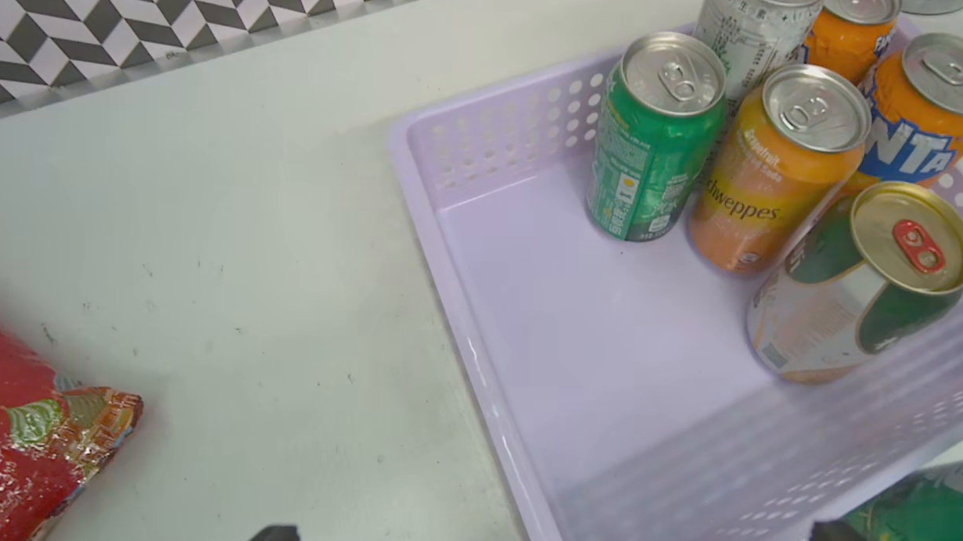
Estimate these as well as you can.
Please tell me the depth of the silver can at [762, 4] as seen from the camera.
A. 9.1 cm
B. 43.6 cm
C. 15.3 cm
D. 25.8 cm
D

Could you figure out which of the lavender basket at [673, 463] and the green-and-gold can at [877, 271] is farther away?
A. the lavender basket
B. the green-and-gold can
A

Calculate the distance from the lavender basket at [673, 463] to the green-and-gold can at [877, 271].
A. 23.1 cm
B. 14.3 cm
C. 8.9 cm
B

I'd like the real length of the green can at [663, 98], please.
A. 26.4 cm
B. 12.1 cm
B

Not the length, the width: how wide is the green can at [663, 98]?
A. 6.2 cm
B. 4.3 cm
A

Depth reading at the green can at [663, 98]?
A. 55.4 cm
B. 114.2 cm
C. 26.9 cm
C

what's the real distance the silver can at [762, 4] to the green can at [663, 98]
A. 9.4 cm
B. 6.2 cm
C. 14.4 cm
B

